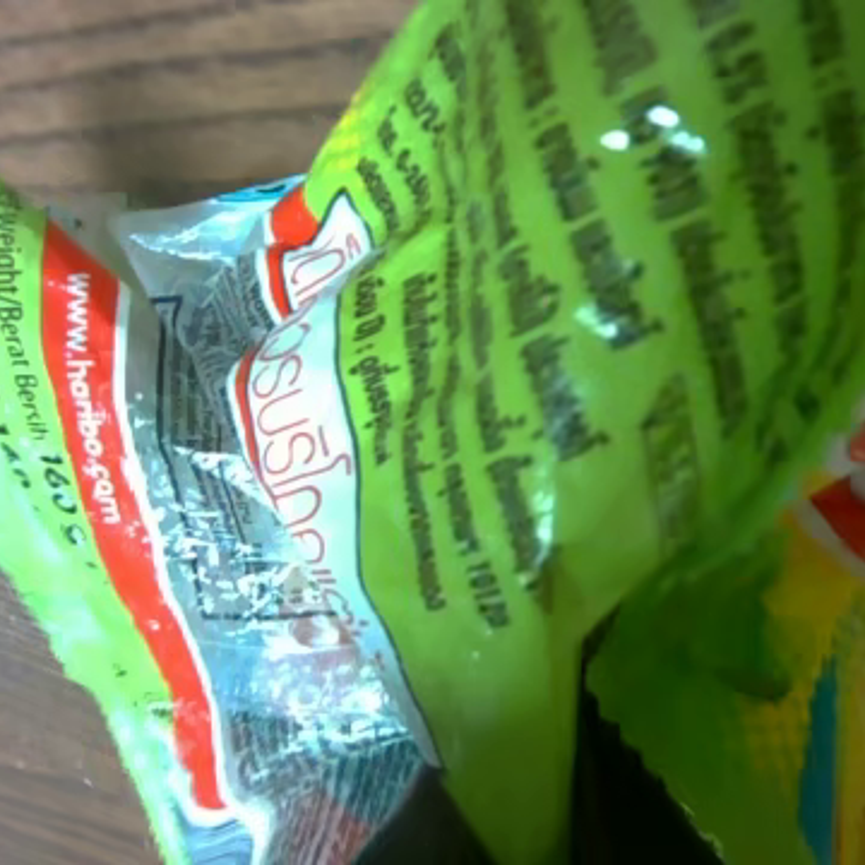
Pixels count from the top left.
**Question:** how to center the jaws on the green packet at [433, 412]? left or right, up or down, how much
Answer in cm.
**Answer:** 0.9 to the left, 4.4 up

